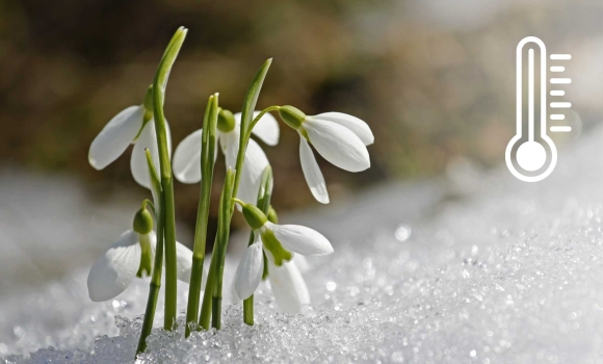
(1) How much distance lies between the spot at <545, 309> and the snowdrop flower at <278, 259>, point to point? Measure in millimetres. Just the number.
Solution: 76
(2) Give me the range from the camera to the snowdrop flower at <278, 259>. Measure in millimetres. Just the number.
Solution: 243
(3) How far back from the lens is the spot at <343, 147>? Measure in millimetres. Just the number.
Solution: 240
